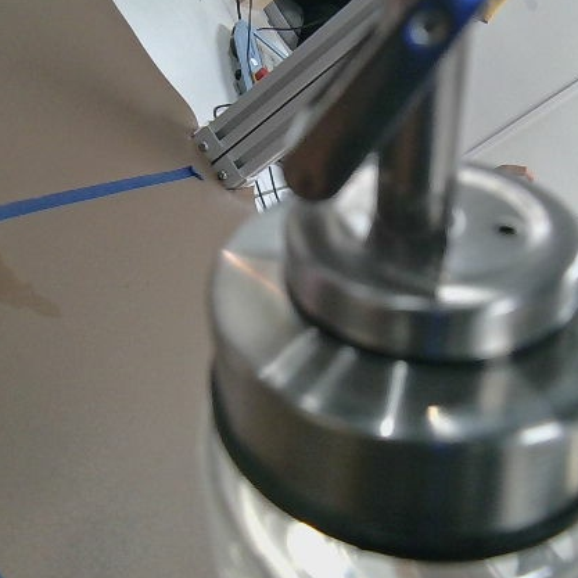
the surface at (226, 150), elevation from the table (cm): 3.0
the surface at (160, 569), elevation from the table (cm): 0.0
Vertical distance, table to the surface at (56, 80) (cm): 0.0
